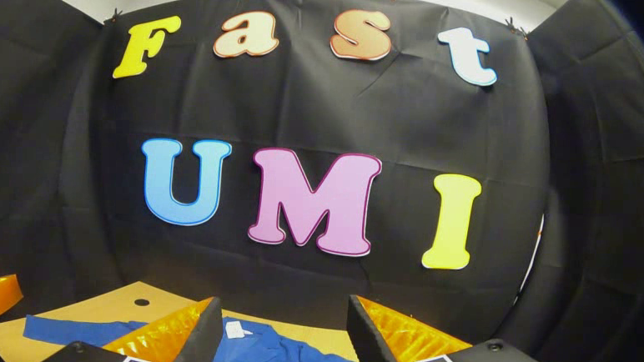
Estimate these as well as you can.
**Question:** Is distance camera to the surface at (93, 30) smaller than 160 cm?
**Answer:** yes

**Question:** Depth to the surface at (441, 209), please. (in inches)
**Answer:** Roughly 28.1 in from the viewpoint.

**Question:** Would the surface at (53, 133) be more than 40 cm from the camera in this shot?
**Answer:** yes

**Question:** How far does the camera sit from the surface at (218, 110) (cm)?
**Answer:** 77.3 cm.

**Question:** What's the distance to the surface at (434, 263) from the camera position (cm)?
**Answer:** The camera is 70.8 cm from the surface at (434, 263).

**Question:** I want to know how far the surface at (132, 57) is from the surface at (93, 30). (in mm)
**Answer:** Looks like 420 mm.

